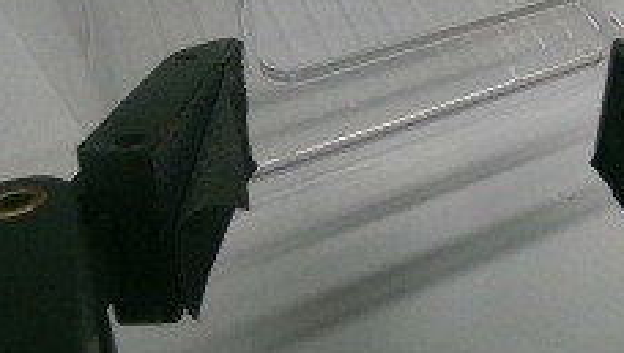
Are the camera and the surface at x=69, y=206 separated by more than 20 cm? Write 1 for yes and 0 for no.
0

Are the camera and the surface at x=307, y=209 separated by more than 6.5 cm? Write 1 for yes and 0 for no.
1

Are the camera and the surface at x=581, y=108 separated by more than 10 cm? Write 1 for yes and 0 for no.
1

Are the camera and the surface at x=288, y=50 separated by more than 40 cm? Write 1 for yes and 0 for no.
0

Are the camera and the surface at x=45, y=108 separated by more than 8.4 cm? Write 1 for yes and 0 for no.
1

Are the camera and the surface at x=565, y=124 separated by more than 10 cm? Write 1 for yes and 0 for no.
1

How far does the surface at x=307, y=209 sit from the surface at x=45, y=108? I need it in centimetres. Number only.
7.7

From this vantage point, how far off is the surface at x=15, y=56? I need it in centimetres. Number only.
17.8

